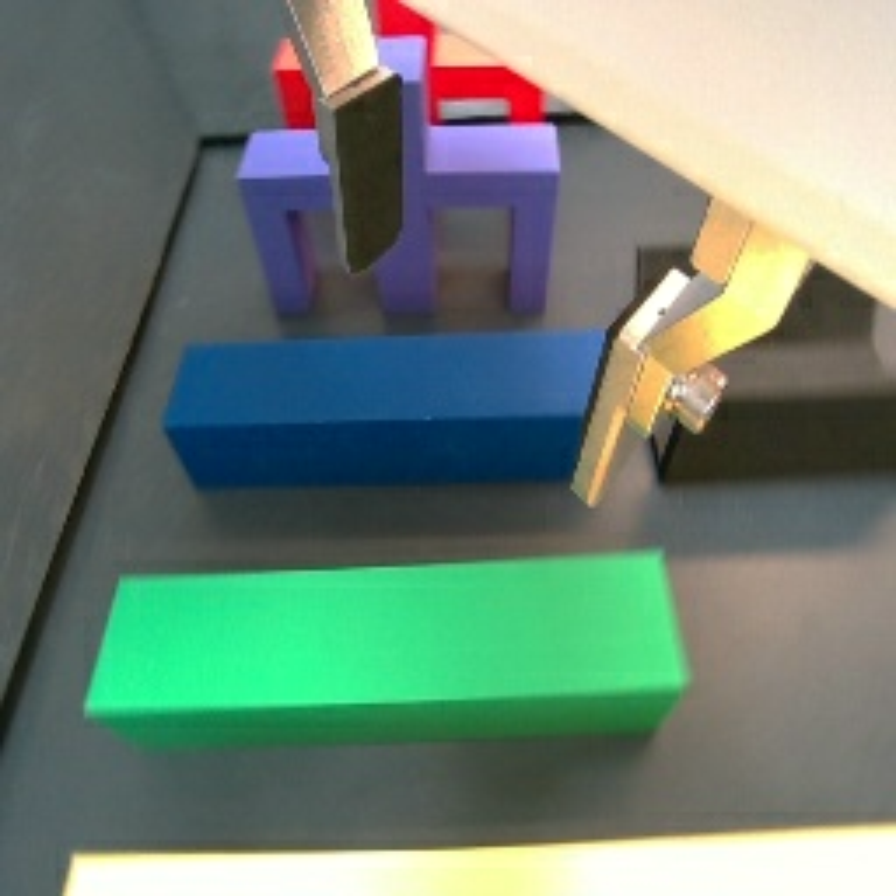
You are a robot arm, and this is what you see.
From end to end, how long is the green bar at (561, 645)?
19.6 centimetres
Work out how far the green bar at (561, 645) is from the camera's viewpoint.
18.3 centimetres
